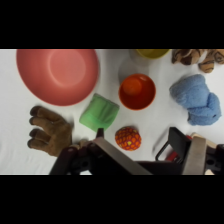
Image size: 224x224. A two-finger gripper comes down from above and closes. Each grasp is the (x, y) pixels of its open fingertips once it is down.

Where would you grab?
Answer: [[114, 142], [142, 134]]

